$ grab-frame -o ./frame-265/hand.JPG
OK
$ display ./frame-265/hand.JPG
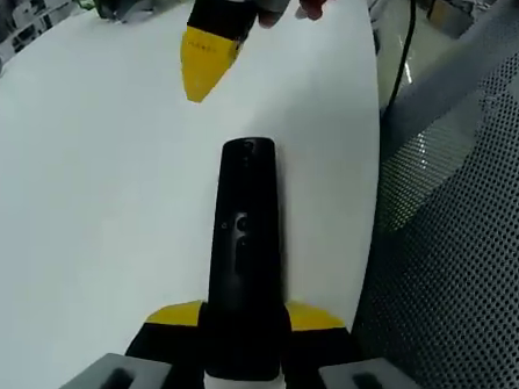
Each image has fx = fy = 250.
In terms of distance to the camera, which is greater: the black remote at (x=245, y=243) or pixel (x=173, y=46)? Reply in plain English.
I think pixel (x=173, y=46).
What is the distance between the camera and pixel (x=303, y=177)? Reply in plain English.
I'd say 17.0 centimetres.
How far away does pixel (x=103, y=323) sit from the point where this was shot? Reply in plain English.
11.2 centimetres from the camera.
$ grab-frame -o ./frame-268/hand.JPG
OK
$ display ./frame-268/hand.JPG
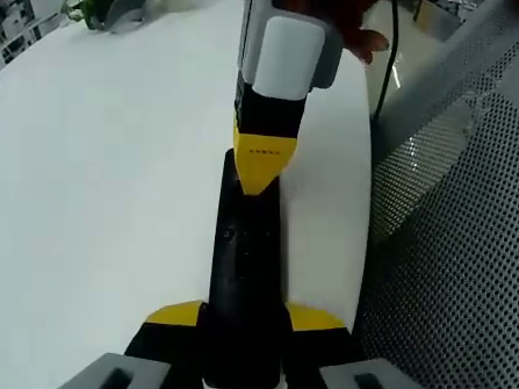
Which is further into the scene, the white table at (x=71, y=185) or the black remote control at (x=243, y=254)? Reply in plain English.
That would be the white table.
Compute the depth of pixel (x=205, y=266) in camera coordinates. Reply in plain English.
13.6 centimetres or so.
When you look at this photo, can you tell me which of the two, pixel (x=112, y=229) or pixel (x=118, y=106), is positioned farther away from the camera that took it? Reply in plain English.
Looks like pixel (x=118, y=106).
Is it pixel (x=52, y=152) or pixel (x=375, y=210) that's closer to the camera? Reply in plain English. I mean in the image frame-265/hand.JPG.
Closer: pixel (x=375, y=210)
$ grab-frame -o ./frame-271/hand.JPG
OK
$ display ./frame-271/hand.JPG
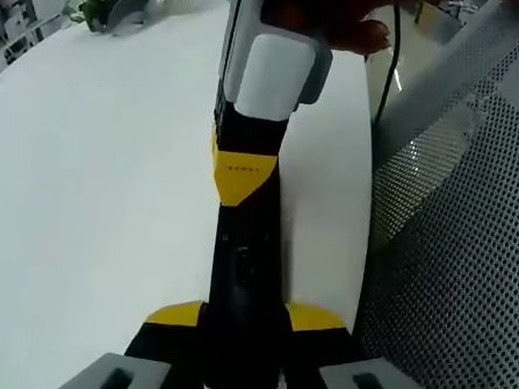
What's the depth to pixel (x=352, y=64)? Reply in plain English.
Roughly 28.5 centimetres from the viewpoint.
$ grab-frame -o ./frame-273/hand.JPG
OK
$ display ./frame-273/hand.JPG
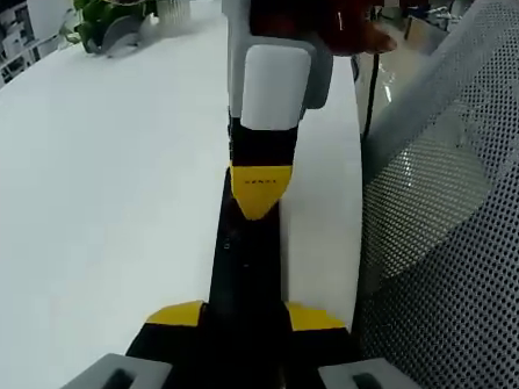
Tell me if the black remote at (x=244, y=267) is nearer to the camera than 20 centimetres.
Yes
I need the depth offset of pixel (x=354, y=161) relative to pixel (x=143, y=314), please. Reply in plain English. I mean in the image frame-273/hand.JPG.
8.3 centimetres, approximately.
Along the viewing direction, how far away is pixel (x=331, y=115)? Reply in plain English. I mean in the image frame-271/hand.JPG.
21.6 centimetres.
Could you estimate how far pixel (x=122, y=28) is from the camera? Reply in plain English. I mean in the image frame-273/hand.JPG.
36.5 centimetres or so.
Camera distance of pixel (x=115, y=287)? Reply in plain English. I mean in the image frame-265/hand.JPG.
I'd say 12.5 centimetres.
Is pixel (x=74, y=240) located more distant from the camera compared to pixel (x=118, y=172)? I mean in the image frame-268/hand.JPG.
No
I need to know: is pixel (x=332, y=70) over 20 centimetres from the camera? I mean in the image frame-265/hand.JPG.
Yes
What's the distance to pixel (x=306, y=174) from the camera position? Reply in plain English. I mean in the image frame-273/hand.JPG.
19.2 centimetres or so.
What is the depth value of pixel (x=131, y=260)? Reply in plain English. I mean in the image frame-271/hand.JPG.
It's about 13.5 centimetres away.
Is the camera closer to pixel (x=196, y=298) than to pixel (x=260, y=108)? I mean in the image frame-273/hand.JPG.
No
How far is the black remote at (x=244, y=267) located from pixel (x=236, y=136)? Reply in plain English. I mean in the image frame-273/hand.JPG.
roughly 6.5 centimetres
